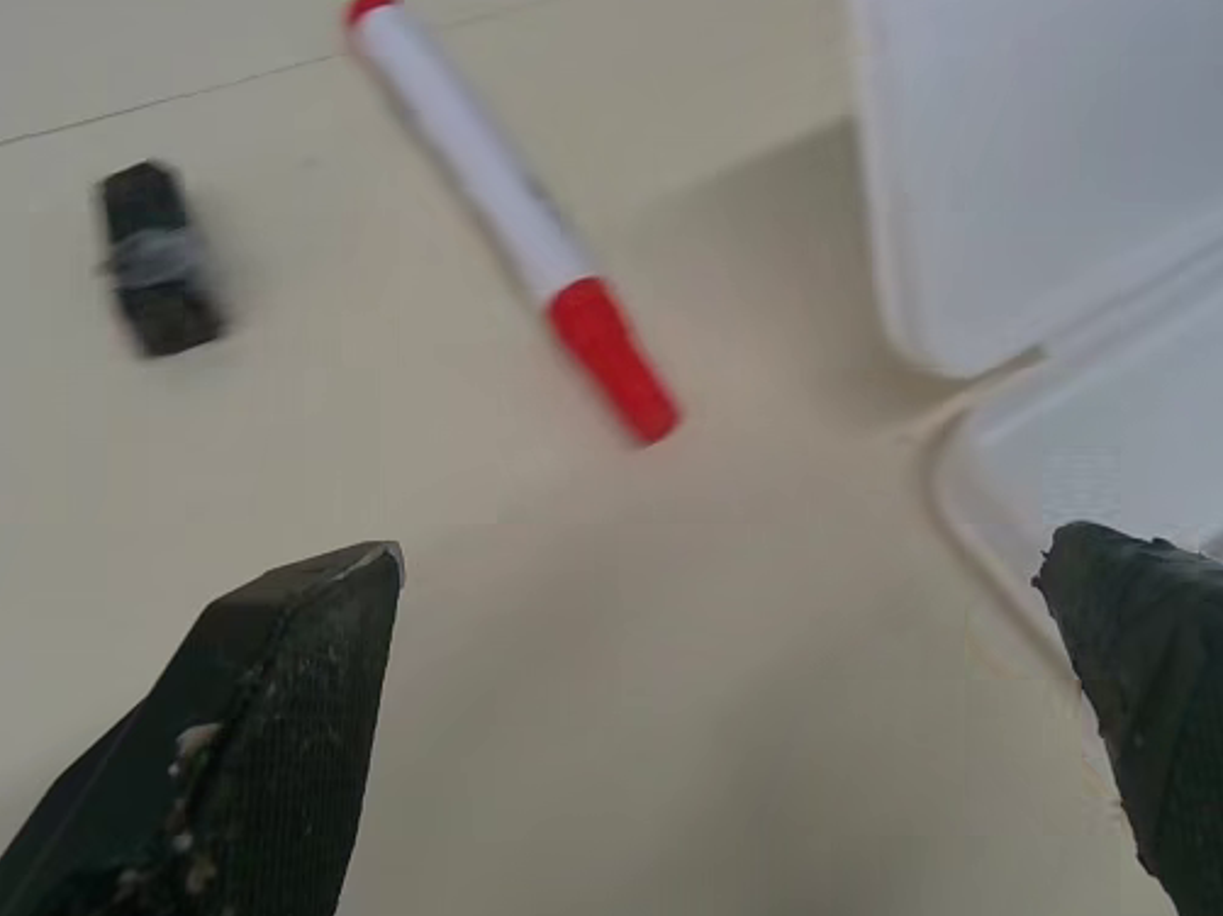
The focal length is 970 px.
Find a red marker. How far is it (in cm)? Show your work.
Location: (510, 213)
Edges: (486, 234), (543, 193)
Apparent span = √((543 - 486)² + (234 - 193)²) = 70 px
Physical span ≈ 1.6 cm
Depth = focal length × physical span / apparent span = 970 × 1.6 / 70 = 22.2 cm
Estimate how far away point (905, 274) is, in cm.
16.4
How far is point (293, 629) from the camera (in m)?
0.07
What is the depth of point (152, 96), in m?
0.22
